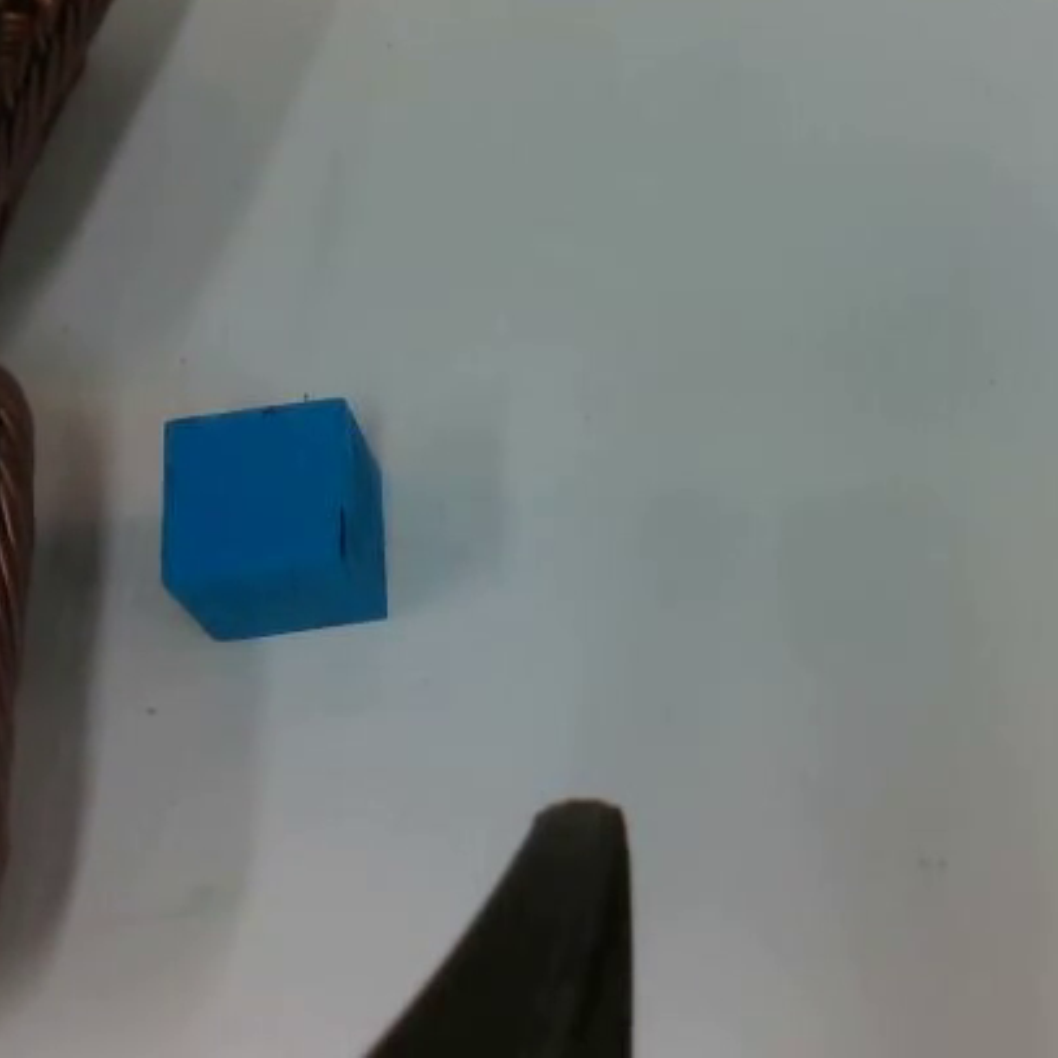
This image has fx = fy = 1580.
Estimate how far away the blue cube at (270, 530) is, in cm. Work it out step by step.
Actual span ≈ 6.5 cm
Edge pixels: (256, 408), (283, 630)
Span in the image = sqrt((283 - 256)^2 + (630 - 408)^2) = 224 px
Depth = focal length * actual span / span in the image = 1580 * 6.5 / 224 = 45.8 cm
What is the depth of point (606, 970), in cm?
9.2
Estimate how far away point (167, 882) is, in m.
0.44
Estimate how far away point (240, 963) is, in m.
0.43
